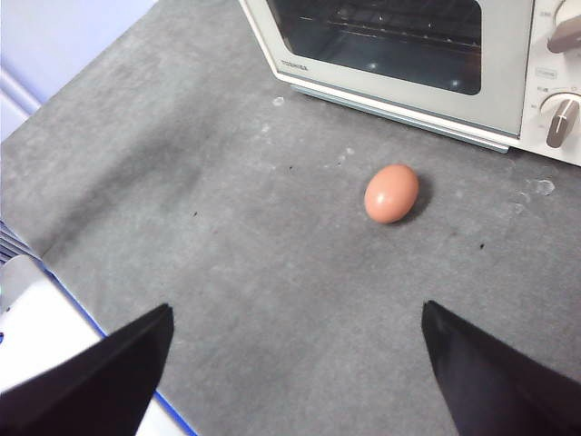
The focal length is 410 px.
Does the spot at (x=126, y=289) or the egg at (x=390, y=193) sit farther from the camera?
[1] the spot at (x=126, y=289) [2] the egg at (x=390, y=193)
1

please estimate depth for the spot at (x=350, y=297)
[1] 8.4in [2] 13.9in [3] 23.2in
2

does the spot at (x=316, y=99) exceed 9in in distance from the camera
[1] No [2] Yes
2

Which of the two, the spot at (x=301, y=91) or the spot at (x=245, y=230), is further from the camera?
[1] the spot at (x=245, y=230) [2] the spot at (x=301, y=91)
2

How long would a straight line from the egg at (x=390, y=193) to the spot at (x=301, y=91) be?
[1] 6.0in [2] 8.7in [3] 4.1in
2

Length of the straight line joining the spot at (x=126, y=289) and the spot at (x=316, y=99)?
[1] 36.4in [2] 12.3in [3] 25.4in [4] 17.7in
2

